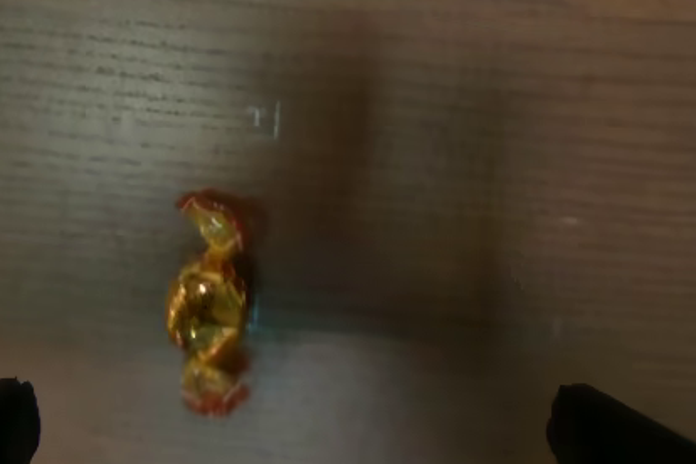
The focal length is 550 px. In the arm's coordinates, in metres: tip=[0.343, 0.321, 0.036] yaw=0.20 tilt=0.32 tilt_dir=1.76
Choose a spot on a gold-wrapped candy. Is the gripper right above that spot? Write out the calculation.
Gold-wrapped candy: at (207, 308)
Going straight down, the gripper lands at: (302, 302)
Gap right in the picture ≈ -0.022 m
Gap up in the picture ≈ 0.002 m
Picture right, in the arm's axes = (cos(yaw), sin(yaw)) = (cos(0.20), sin(0.20)) = (0.980, 0.199)
Picture up, in the arm's axes = (-sin(yaw), cos(yaw)) = (-0.199, 0.980)
Move = gap right × picture right + gap up × picture up = -0.022 × (0.980, 0.199) + 0.002 × (-0.199, 0.980) = (-0.022, -0.002) m
Target = tip + move = (0.343, 0.321) + (-0.022, -0.002) = (0.321, 0.319) m
Distance to move = √((-0.022)² + (-0.002)²) = 0.022 m
Lined up (within 0.02 m)? 0.022 ≥ 0.02, so no
